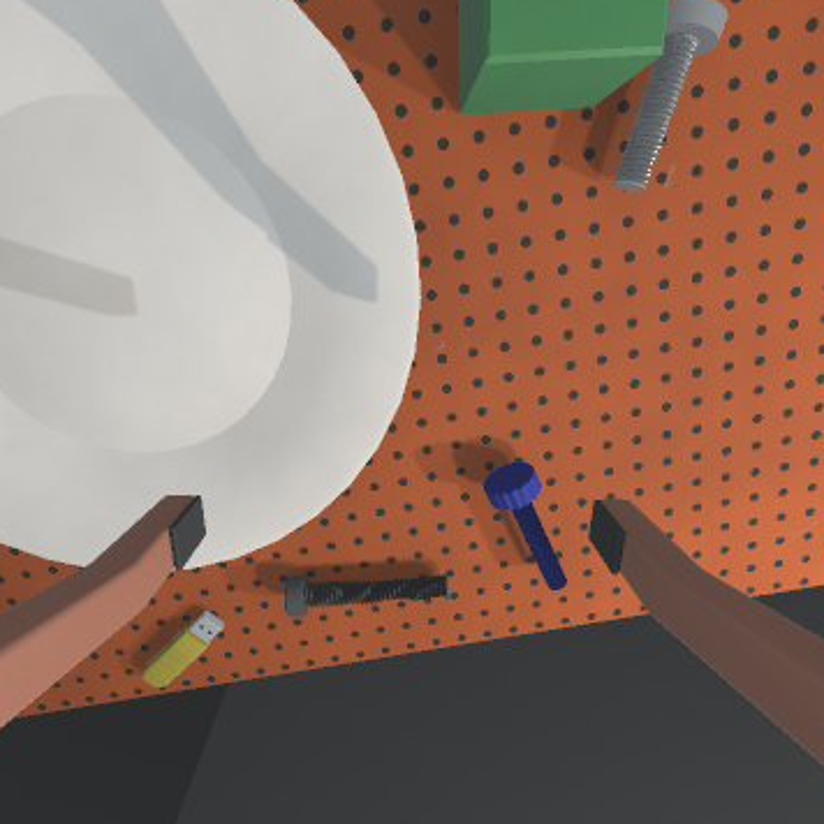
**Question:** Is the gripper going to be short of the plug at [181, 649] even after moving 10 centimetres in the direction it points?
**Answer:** nope

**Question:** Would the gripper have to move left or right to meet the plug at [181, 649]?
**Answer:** left

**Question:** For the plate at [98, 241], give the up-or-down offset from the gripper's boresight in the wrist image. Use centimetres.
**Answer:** up by 7.1 centimetres

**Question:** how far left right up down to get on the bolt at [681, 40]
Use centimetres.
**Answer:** right by 9.4 centimetres / up by 13.5 centimetres

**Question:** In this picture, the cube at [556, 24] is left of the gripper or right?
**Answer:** right

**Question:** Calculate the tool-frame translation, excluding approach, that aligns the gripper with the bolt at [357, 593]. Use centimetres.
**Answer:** left by 2.0 centimetres / down by 8.9 centimetres

